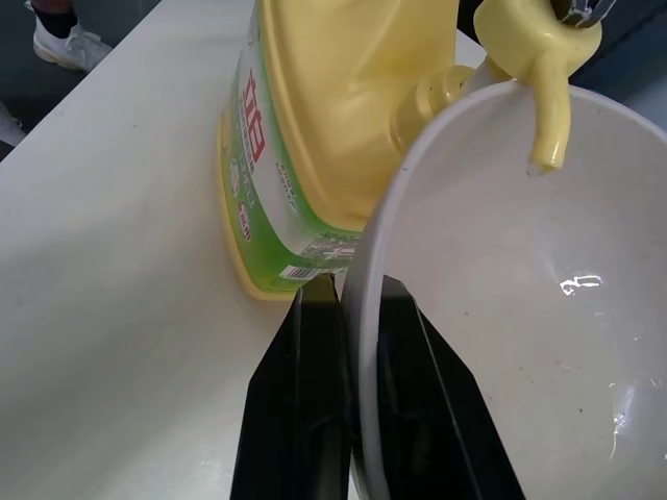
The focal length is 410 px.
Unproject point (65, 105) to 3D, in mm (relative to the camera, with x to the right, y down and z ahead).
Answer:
(-160, -88, 249)

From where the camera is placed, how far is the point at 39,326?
7.81 inches

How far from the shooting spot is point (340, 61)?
154 mm

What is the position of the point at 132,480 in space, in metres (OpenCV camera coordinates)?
(-0.090, 0.107, 0.188)

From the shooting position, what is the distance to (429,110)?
0.132 meters

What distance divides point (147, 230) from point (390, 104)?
0.162 metres

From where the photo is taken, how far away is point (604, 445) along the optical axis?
0.435ft

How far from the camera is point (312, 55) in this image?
156mm

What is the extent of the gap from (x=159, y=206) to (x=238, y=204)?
0.065 metres

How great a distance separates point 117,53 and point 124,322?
0.189 m

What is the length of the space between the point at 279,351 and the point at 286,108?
0.111 metres

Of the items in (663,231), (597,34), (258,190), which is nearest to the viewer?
(597,34)

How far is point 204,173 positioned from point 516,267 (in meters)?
0.198

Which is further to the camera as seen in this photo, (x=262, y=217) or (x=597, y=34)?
(x=262, y=217)

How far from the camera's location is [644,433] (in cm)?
13.3

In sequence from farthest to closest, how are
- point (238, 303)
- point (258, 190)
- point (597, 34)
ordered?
point (238, 303) → point (258, 190) → point (597, 34)

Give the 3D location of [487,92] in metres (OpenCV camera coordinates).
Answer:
(0.035, -0.034, 0.089)

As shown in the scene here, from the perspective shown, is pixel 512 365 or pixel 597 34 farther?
pixel 512 365

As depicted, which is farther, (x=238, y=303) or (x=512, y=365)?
(x=238, y=303)

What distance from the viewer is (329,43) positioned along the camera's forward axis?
157 mm

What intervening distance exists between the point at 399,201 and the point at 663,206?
0.349ft

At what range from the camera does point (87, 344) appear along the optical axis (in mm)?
203

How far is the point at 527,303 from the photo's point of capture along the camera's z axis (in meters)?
0.139
